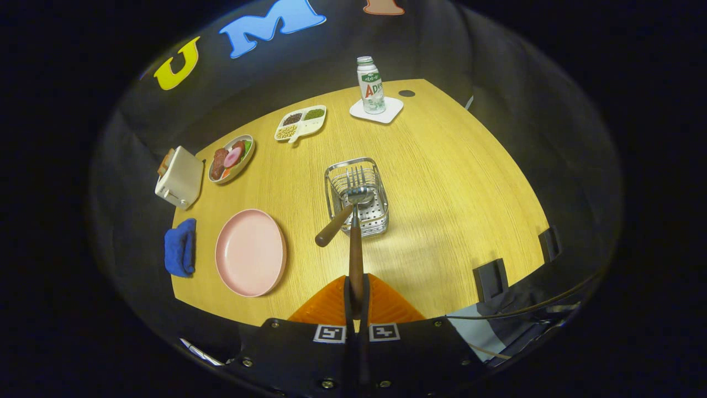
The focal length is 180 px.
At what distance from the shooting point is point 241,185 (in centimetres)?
41.5

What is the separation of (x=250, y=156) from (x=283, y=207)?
0.248 metres

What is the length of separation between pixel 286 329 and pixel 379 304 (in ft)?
0.189

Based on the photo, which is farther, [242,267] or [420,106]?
[420,106]

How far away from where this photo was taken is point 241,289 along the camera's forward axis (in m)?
0.269

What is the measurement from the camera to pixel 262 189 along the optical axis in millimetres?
391

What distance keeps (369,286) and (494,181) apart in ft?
1.104

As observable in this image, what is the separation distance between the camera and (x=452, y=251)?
0.254 metres

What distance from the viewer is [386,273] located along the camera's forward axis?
0.262 metres

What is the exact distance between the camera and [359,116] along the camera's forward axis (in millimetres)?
430

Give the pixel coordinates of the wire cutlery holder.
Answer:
[374, 222]

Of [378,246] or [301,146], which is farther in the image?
[301,146]

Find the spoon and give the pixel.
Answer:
[335,225]

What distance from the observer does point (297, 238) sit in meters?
0.319

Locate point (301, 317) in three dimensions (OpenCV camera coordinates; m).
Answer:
(-0.031, 0.070, 0.079)

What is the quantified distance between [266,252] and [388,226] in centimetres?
23.7

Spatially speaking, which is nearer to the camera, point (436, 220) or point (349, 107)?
point (436, 220)

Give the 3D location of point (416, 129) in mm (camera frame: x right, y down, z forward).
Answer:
(140, -208, 378)

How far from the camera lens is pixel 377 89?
14.08 inches

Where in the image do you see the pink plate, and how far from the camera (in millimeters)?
(251, 252), 315 millimeters
